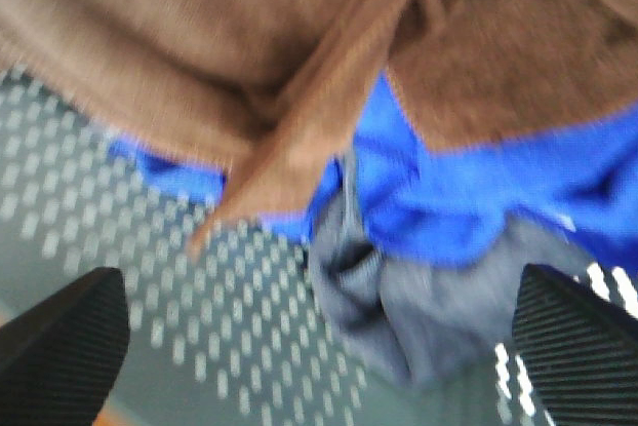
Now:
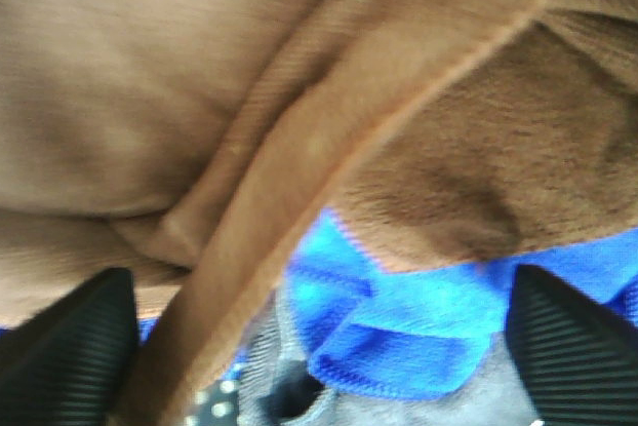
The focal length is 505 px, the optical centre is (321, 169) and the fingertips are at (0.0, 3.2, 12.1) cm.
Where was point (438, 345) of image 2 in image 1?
[462, 219]
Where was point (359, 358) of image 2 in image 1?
[401, 229]
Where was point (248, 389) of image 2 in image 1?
[316, 249]
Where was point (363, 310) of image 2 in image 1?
[409, 185]
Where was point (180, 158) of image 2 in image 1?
[301, 39]
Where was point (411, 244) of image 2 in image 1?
[449, 122]
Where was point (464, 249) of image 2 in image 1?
[487, 129]
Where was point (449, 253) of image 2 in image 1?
[476, 130]
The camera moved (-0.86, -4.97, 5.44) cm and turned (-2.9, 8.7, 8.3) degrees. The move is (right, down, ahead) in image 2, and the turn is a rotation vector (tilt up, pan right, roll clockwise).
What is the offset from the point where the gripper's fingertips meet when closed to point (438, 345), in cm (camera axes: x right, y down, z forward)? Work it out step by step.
In image 1: (462, 219)
Lens distortion: small
With the camera's turn undone = (462, 219) rotated by (2.9, -8.7, -8.3) degrees = (386, 177)
Disparity in y = 177 - 345 = -168 px
Pixels from centre = 177 - 169 = 8 px
Depth = (focal length · move down - pixels from centre · move ahead) / disparity = (505 · (-4.97) - 8 · 5.44) / (-168) = (-2509.85 - 43.52) / (-168) = -2553.37 / (-168) = 15.2 cm
Right of the camera = (x - centre x) · depth / focal length = (438 - 321) · 15.2 / 505 = 3.5 cm
Down from the camera = (y - centre y) · depth / focal length = (345 - 169) · 15.2 / 505 = 5.3 cm
Offset = (right, down, depth) - fingertips = (3.5, 5.3, 15.2) - (0.0, 3.2, 12.1) = (3.5, 2.1, 3.1) cm
Between the fingers? no
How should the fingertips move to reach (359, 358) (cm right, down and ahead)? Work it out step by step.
In image 1: (401, 229)
Lens distortion: small
With the camera's turn undone = (401, 229) rotated by (2.9, -8.7, -8.3) degrees = (330, 196)
Disparity in y = 196 - 358 = -162 px
Pixels from centre = 196 - 169 = 27 px
Depth = (focal length · move down - pixels from centre · move ahead) / disparity = (505 · (-4.97) - 27 · 5.44) / (-162) = (-2509.85 - 146.88) / (-162) = -2656.73 / (-162) = 16.4 cm
Right of the camera = (x - centre x) · depth / focal length = (359 - 321) · 16.4 / 505 = 1.2 cm
Down from the camera = (y - centre y) · depth / focal length = (358 - 169) · 16.4 / 505 = 6.1 cm
Offset = (right, down, depth) - fingertips = (1.2, 6.1, 16.4) - (0.0, 3.2, 12.1) = (1.2, 2.9, 4.3) cm
Between the fingers? no
